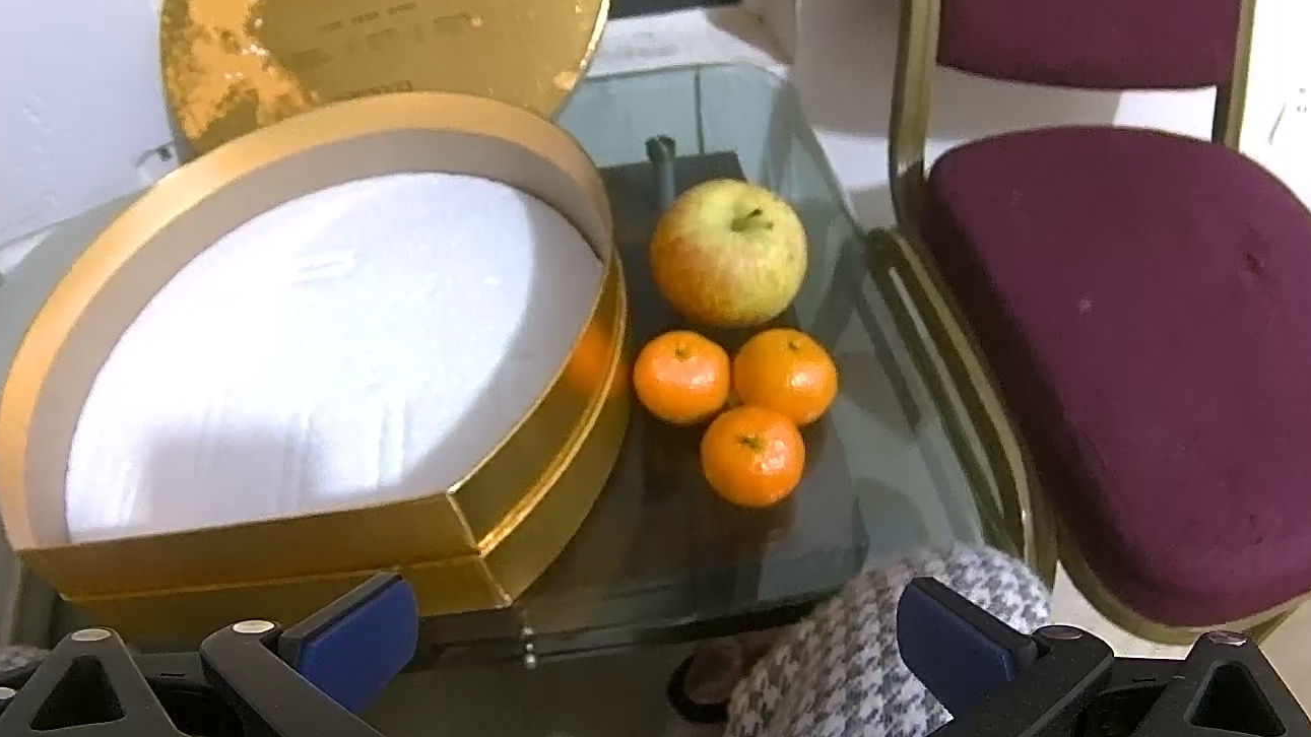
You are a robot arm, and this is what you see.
Using the usual image convention with the origin at the top-left corner, which has a greater row index: the tangerine near <750, 452> or the apple? the tangerine
If the image is revealed gradually from the bottom up, which of the tangerine near <750, 452> or the apple appears first? the tangerine
